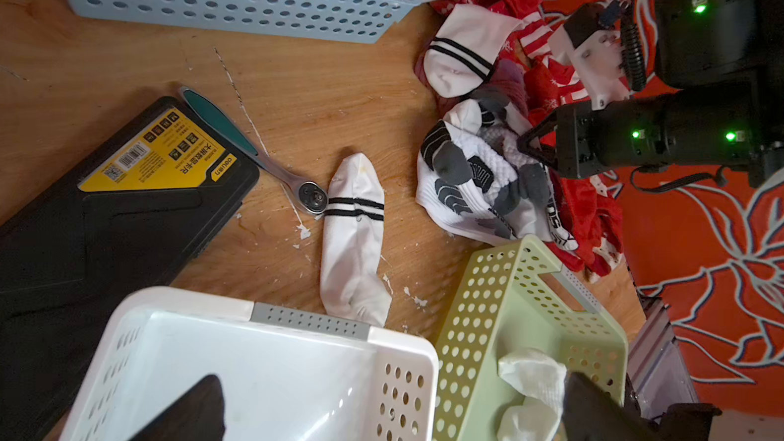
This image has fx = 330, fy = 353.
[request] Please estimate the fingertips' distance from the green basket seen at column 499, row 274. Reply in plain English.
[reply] Distance from the claw tips to the green basket seen at column 499, row 274 is estimated at 26.8 centimeters.
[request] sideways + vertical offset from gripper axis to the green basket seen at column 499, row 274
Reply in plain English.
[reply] The alignment correction needed for the green basket seen at column 499, row 274 in the gripper's frame is 11.1 centimeters right and 12.7 centimeters down.
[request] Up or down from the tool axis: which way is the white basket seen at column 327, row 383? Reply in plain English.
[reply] In the gripper's frame, the vertical direction toward the white basket seen at column 327, row 383 is down.
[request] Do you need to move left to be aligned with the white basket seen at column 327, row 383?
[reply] yes
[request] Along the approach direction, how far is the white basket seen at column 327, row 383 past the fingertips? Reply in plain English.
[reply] For the fingertips to be even with the white basket seen at column 327, row 383, the arm must advance 12.9 centimeters.
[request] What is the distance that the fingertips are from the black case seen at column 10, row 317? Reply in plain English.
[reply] The gap between the jaw tips and the black case is about 23.3 centimeters.
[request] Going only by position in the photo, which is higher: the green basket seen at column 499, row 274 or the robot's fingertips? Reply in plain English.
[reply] The green basket seen at column 499, row 274 is higher in the photo.
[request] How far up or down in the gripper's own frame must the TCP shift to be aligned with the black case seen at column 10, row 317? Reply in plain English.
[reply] The TCP, moving up or down in gripper coordinates to center on the black case seen at column 10, row 317, needs to go 5.1 centimeters down.
